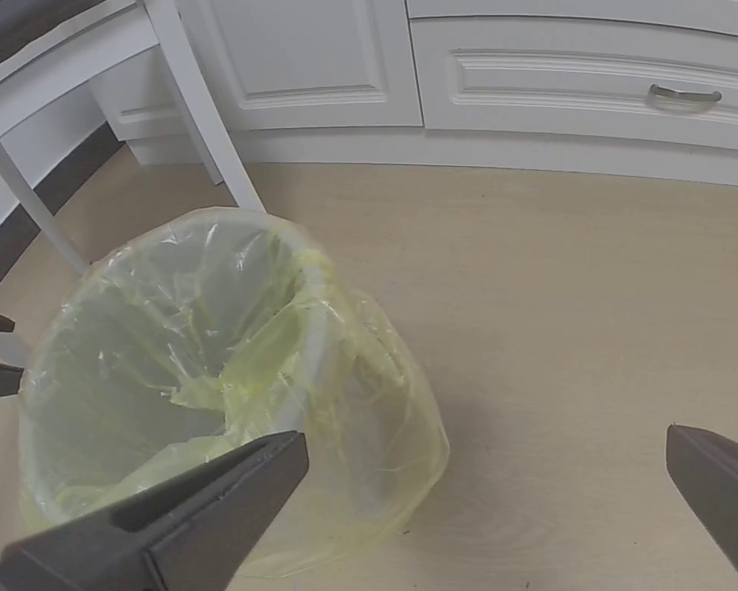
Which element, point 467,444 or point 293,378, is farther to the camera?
point 467,444

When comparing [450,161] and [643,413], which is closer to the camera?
[643,413]

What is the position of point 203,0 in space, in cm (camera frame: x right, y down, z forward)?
(-30.0, -45.6, 52.8)

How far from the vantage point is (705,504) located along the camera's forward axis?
6.1 cm

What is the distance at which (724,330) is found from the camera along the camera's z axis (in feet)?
1.113

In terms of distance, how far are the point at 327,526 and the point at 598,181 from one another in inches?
23.66

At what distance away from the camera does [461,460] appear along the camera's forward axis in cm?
36.8

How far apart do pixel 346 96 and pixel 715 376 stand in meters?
0.657

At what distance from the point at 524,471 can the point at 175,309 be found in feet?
1.093

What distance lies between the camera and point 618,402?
1.131 feet

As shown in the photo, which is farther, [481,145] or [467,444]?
[481,145]

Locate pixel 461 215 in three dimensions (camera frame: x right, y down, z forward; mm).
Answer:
(137, -120, 568)

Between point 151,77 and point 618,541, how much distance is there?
101.4 centimetres

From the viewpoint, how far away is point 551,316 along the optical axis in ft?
1.404

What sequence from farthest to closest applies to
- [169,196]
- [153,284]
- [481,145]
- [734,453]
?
[169,196] > [481,145] > [153,284] > [734,453]

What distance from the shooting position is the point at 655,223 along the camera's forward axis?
0.459 m

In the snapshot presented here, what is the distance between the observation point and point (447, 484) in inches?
14.10

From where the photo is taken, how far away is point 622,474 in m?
0.306

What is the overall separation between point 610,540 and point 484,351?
0.233m

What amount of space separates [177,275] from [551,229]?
18.21 inches

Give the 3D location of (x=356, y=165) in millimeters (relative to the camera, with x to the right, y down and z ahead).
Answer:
(-29, -241, 717)

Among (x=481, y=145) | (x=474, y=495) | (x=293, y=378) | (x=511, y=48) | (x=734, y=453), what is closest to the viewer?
(x=734, y=453)

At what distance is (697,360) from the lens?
335mm
